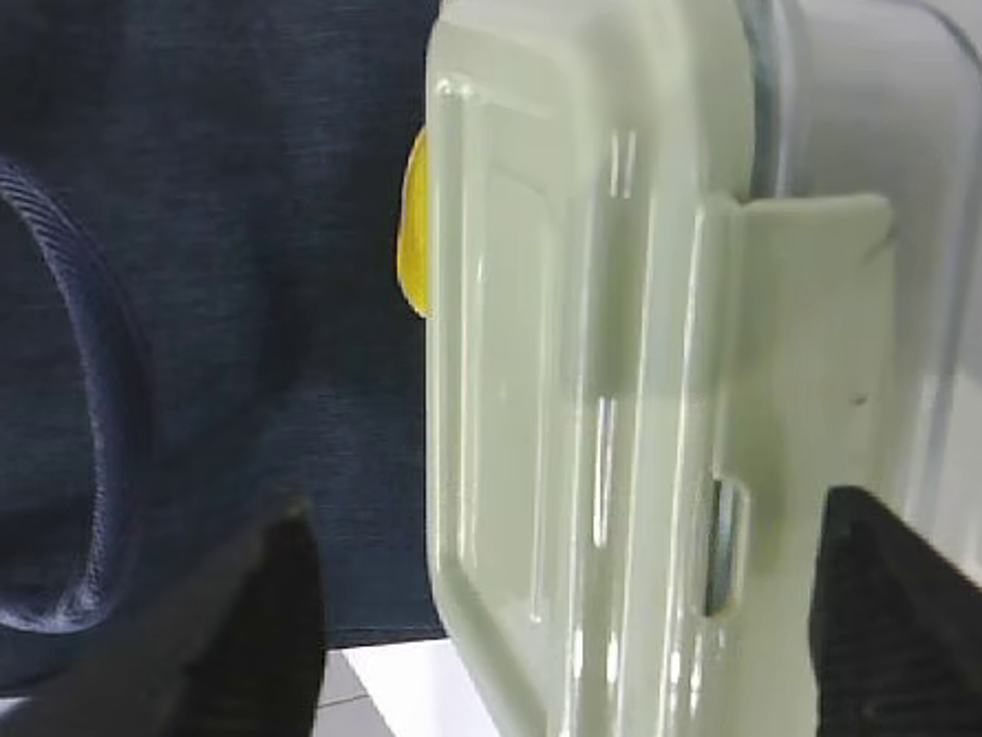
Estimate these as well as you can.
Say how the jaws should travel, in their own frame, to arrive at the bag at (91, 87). 12.8 cm left, 0.9 cm up, 21.3 cm forward.
